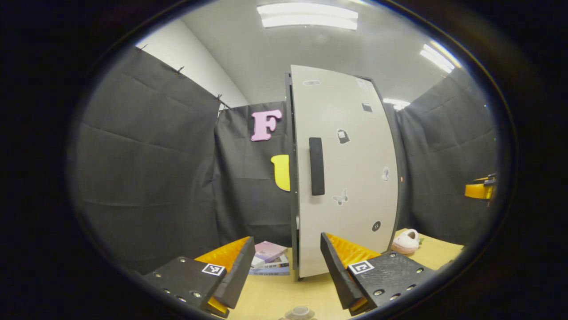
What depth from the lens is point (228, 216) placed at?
1009 millimetres

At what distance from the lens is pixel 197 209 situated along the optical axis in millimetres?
851

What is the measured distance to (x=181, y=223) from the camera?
2.207ft

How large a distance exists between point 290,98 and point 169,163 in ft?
2.788

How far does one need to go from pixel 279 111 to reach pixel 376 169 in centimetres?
108.8

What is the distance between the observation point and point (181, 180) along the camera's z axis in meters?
0.780

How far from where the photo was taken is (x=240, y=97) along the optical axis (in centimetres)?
271.4

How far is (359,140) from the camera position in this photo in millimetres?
430

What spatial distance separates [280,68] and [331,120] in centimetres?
253.2

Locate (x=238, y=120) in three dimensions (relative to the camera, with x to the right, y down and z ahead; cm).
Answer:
(-45.2, -45.6, 130.4)

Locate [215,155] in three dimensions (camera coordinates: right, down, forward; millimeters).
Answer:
(-613, -55, 1170)

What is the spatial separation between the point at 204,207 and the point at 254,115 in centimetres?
103.9

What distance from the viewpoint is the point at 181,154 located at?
0.817 m

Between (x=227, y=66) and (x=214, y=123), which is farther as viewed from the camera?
(x=227, y=66)

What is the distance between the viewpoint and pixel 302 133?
1.403 ft

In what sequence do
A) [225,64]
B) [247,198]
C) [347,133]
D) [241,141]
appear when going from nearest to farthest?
[347,133], [247,198], [241,141], [225,64]

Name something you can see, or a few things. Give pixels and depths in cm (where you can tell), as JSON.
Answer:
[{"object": "tall pale cabinet", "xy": [344, 173], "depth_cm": 40.5}, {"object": "dark vertical handle", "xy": [316, 166]}, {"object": "pink plush slipper", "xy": [406, 241]}]

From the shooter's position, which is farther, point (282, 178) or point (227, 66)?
point (227, 66)
